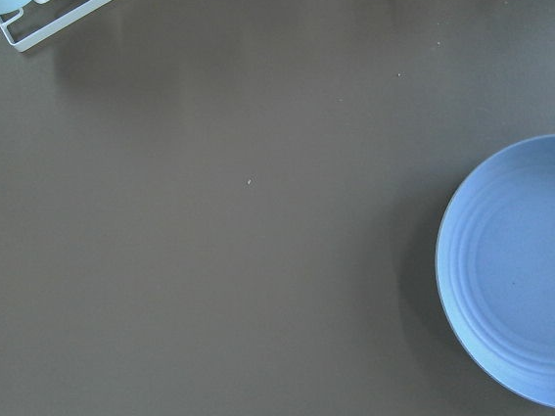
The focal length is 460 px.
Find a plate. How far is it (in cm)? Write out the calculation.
Position in the image: (506, 276)
Opposite edges: (494, 154), (494, 379)
Apparent size = 379 − 154 = 225 px
Actual size ≈ 18.7 cm
Distance = focal length × actual size / apparent size = 460 × 18.7 / 225 = 38.2 cm
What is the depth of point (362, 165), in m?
0.418
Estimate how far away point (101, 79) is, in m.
0.441
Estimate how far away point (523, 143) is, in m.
0.387
